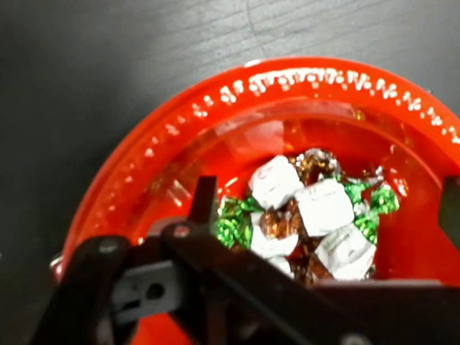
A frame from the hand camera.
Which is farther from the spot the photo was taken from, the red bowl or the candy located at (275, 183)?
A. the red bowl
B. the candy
B.
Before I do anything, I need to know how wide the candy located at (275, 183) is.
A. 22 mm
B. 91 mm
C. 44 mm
A.
